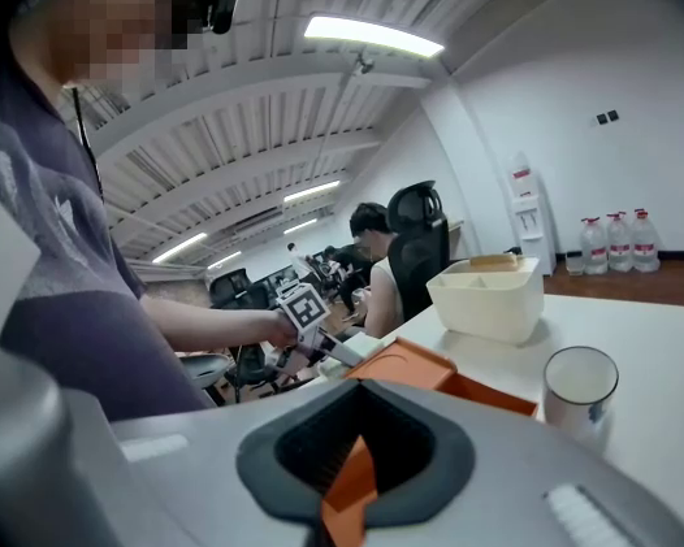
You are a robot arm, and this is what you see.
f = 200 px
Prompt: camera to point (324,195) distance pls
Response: 496.8 cm or so.

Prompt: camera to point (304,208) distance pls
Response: 492.5 cm or so.

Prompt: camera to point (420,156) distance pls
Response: 275.5 cm or so.

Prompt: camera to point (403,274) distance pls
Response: 68.1 cm or so.

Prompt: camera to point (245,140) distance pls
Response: 263.1 cm or so.

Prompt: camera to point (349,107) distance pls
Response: 260.0 cm or so.

